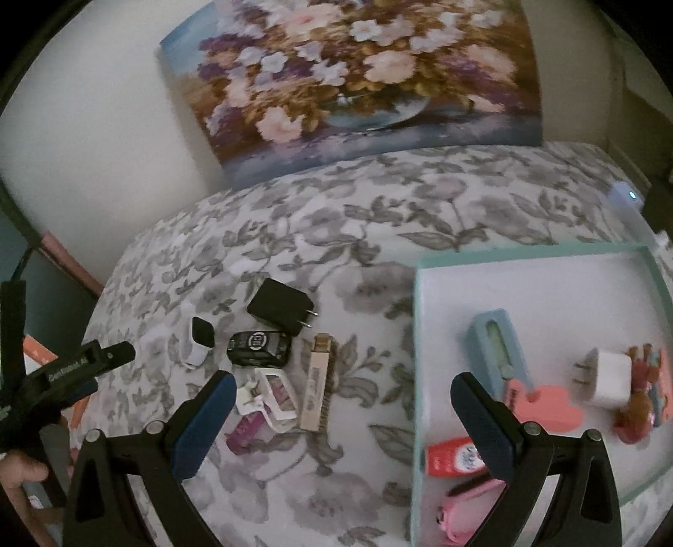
Question: Is a flower painting in the frame? (yes/no)
Answer: Yes.

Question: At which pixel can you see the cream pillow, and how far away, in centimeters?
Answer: No cream pillow visible.

Question: Locate a blue case with one point.
Answer: 500,349

